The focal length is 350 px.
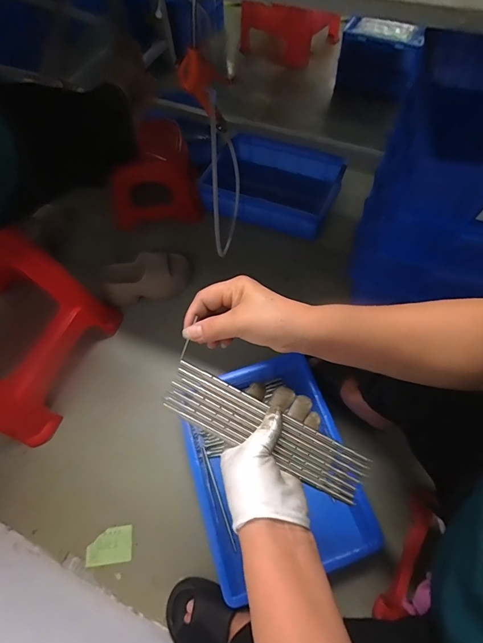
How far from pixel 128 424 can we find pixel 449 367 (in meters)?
0.768

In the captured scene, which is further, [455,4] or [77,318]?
[77,318]

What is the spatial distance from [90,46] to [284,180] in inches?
36.27

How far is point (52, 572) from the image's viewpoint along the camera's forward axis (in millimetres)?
655

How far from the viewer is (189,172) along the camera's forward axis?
111.6 cm

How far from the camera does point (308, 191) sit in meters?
1.218

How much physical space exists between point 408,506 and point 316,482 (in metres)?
0.537

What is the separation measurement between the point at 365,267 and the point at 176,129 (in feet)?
2.534

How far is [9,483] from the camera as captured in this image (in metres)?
0.765

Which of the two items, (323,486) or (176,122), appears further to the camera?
(176,122)

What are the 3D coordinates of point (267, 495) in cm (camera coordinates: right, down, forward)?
(2.2, 14.5, 28.9)

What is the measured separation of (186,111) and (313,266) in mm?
628

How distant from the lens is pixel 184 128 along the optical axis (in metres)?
1.097

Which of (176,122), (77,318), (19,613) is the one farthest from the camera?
(176,122)

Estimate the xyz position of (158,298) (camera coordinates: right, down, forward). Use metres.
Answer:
(-0.237, -0.066, 0.987)

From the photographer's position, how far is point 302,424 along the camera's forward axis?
14.27 inches

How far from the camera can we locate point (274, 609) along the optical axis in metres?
0.251

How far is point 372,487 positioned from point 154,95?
47.66 inches

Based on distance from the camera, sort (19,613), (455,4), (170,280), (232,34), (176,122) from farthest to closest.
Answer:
(232,34) > (176,122) > (170,280) > (19,613) > (455,4)

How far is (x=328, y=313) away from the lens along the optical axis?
33.9cm

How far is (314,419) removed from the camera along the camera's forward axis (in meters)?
0.370

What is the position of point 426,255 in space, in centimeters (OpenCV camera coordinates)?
(32.8, -11.7, 61.6)

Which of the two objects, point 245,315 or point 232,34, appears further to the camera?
point 232,34
